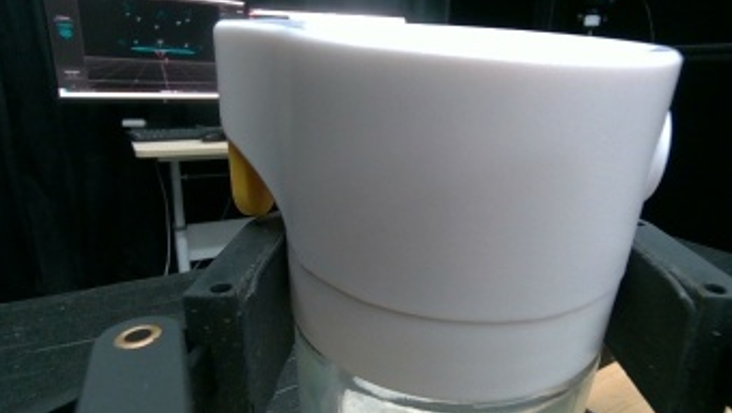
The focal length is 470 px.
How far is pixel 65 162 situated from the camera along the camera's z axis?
5.811ft

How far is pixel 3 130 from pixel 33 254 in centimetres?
45.5

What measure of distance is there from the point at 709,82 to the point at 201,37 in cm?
156.4

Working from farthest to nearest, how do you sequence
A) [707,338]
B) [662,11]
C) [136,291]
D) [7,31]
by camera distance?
[7,31] → [662,11] → [136,291] → [707,338]

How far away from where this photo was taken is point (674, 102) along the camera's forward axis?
3.884ft

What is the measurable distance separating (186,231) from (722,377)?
187.9 cm

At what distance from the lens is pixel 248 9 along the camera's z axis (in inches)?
69.13

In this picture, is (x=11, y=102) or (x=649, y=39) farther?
(x=11, y=102)

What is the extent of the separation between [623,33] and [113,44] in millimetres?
1581

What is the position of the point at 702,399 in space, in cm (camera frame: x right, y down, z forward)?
(5.0, 2.8, 6.5)

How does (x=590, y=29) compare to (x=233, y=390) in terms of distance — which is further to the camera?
(x=590, y=29)

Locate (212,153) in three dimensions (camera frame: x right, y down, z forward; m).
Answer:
(-0.454, -0.156, 1.424)

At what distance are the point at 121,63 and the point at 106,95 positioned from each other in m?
0.115

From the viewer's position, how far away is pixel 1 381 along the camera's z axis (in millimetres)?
207

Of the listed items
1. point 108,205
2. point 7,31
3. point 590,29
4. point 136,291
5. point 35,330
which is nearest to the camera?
point 35,330

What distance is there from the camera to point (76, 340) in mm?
237

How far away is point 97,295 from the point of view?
28.5 centimetres

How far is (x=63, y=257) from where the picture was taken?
1823 mm

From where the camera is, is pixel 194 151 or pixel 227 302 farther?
pixel 194 151

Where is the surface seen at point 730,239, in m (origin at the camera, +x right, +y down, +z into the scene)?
(0.917, 0.083, 1.107)

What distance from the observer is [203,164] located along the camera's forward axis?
6.001 feet

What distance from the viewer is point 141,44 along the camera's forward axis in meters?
1.585

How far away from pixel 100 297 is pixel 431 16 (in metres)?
2.357
